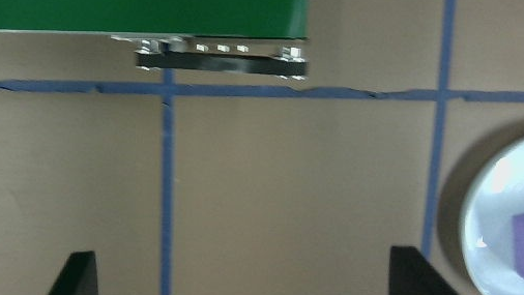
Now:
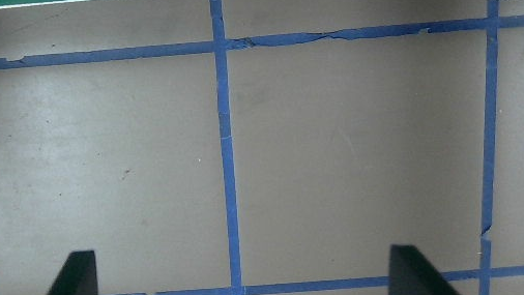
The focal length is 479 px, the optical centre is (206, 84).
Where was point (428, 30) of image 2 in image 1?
[99, 90]
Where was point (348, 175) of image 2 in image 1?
[14, 235]
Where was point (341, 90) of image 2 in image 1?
[5, 144]
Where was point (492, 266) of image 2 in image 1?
out of view
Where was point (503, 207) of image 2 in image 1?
[182, 278]
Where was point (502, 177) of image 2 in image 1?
[180, 247]
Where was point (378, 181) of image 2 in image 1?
[48, 243]
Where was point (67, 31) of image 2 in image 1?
out of view
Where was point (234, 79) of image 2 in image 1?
out of view
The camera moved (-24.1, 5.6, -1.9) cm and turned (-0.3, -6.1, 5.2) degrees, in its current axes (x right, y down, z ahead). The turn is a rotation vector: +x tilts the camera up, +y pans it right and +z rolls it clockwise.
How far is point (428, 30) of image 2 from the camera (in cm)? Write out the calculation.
Same point in image 1: (99, 90)
Lens distortion: small
Without the rotation = (99, 90) rotated by (0.3, 6.1, -5.2) degrees = (152, 95)
Parallax in x = 152 - 428 = -276 px
Pixels from centre = 152 - 206 = -54 px
Depth = (focal length · move right - pixels from centre · move ahead) / parallax = (479 · (-24.1) - (-54) · (-1.9)) / (-276) = (-11543.9 - 102.6) / (-276) = -11646.5 / (-276) = 42.2 cm
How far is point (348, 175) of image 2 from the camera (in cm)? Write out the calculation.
Same point in image 1: (14, 235)
Lens distortion: small
Without the rotation = (14, 235) rotated by (0.3, 6.1, -5.2) degrees = (85, 241)
Parallax in x = 85 - 348 = -263 px
Pixels from centre = 85 - 206 = -121 px
Depth = (focal length · move right - pixels from centre · move ahead) / parallax = (479 · (-24.1) - (-121) · (-1.9)) / (-263) = (-11543.9 - 229.9) / (-263) = -11773.8 / (-263) = 44.8 cm
